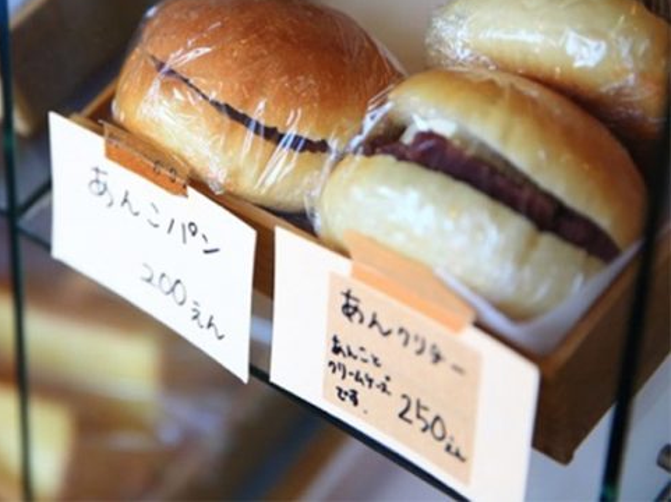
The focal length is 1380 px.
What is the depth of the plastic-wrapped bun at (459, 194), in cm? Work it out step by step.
Edge pixels: (361, 131), (635, 244)
Actual size ~ 13.4 cm
Size in the image = sqrt((635 - 361)**2 + (244 - 131)**2) = 296 px
Distance from the camera = focal length * actual size / size in the image = 1380 * 13.4 / 296 = 62.5 cm
